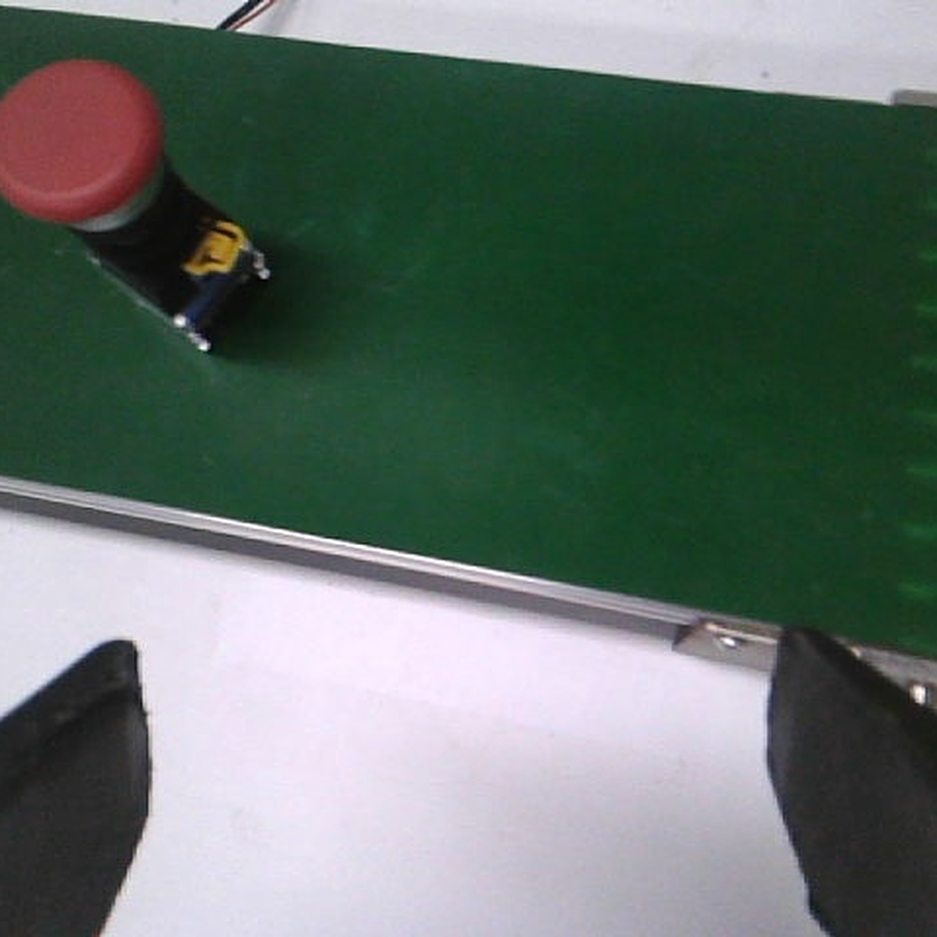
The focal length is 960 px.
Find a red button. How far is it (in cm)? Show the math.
Position in the image: (73, 141)
Edges: (45, 69), (103, 214)
Apparent size = √((103 - 45)² + (214 - 69)²) = 156 px
Real size ≈ 3.1 cm
Distance = focal length · real size / apparent size = 960 · 3.1 / 156 = 19.1 cm
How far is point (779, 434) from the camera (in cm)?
24.8
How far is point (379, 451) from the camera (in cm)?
25.6
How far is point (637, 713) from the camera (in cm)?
29.8
